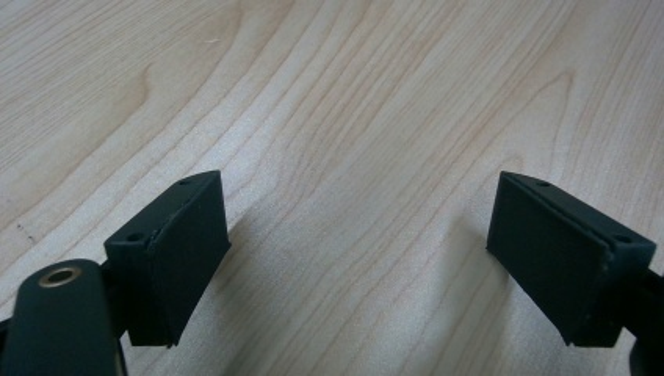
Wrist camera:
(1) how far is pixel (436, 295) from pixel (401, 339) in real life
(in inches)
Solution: 0.6 inches.
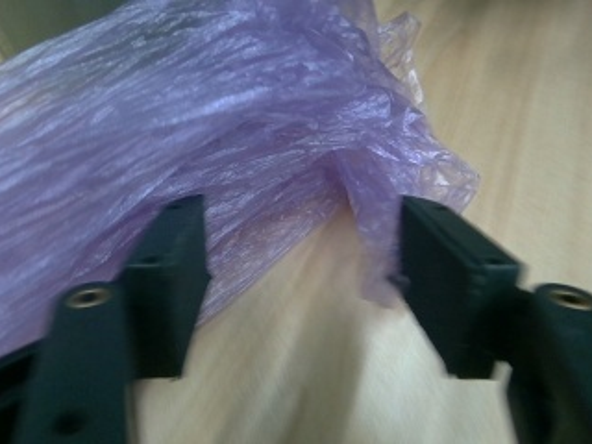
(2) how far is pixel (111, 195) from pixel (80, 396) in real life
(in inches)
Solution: 2.4 inches.
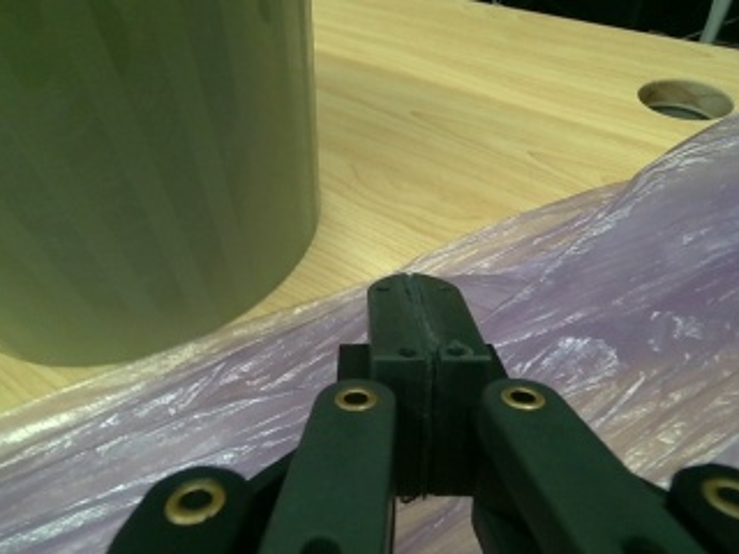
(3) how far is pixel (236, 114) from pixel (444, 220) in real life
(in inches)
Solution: 4.5 inches.
